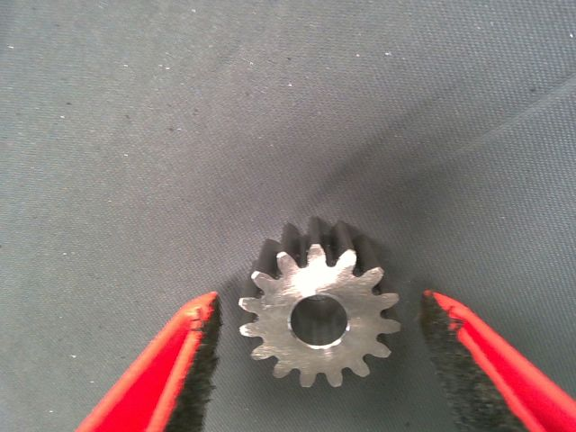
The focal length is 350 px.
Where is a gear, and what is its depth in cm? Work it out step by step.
Pixel: (319, 323)
Edge pixels: (278, 244), (349, 368)
Apparent size = √((349 - 278)² + (368 - 244)²) = 143 px
Actual size ≈ 4.0 cm
Distance = focal length · actual size / apparent size = 350 · 4.0 / 143 = 9.8 cm
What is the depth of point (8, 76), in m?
0.100
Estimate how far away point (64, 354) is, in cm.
12.4
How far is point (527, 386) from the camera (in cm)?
6.2
